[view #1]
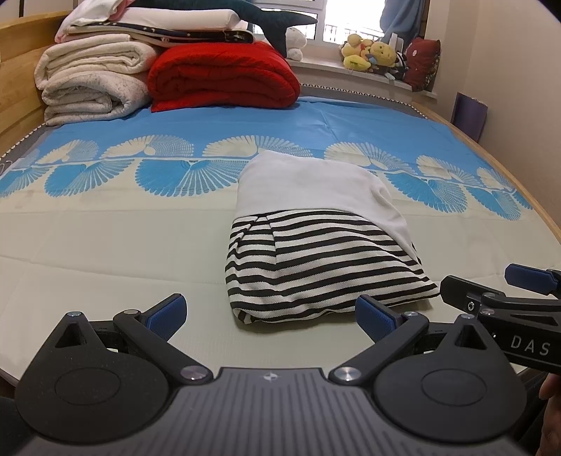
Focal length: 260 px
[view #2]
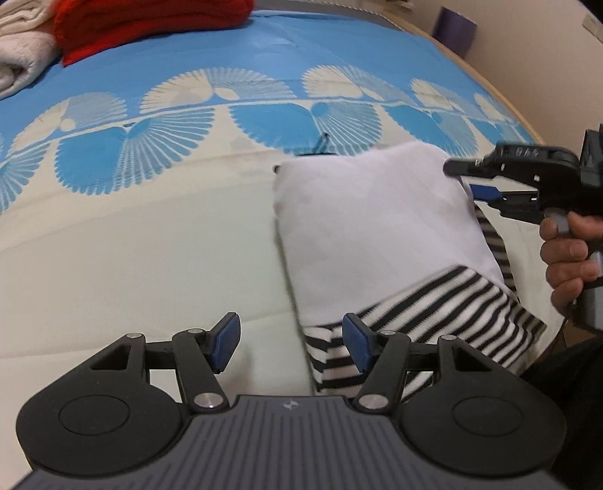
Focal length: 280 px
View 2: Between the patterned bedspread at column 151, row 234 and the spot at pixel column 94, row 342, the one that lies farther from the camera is the patterned bedspread at column 151, row 234.
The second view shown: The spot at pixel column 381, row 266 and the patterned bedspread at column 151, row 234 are 228 mm apart.
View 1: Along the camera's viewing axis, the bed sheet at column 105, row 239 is 363 mm out.
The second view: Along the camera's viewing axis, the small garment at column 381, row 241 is 210 mm out.
